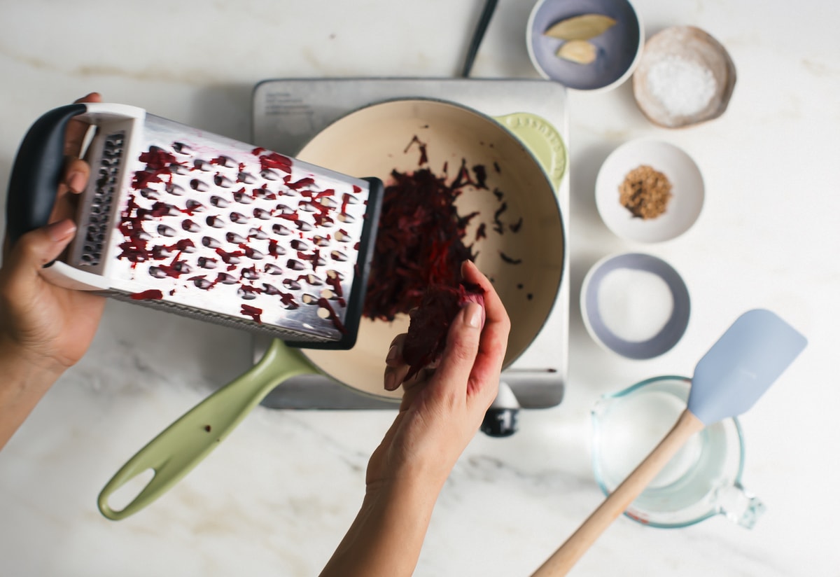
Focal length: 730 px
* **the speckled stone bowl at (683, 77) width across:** 0.09 meters
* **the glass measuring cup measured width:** 0.12 meters
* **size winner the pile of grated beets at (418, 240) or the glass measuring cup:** the glass measuring cup
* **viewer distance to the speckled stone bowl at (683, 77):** 0.62 meters
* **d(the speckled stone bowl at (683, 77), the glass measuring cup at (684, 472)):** 0.34 meters
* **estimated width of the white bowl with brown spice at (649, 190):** 0.09 meters
